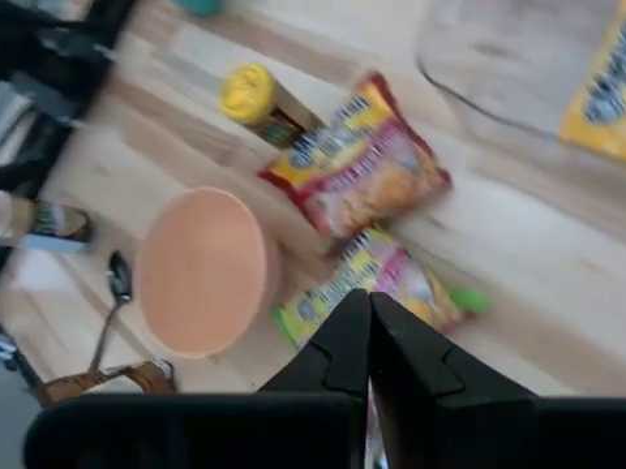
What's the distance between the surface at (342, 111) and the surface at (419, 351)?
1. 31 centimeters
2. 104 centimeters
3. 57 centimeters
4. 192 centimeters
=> 1
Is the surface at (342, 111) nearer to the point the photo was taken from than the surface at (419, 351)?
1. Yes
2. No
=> 2
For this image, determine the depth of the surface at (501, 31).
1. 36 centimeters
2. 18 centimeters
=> 1
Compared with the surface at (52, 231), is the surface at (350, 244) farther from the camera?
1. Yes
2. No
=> 2
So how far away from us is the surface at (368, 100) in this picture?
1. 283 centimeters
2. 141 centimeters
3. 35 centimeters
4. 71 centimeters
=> 3
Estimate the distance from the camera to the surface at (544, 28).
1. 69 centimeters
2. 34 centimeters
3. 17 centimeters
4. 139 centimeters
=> 2
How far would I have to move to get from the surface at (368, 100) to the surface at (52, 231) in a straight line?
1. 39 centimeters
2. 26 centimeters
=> 1
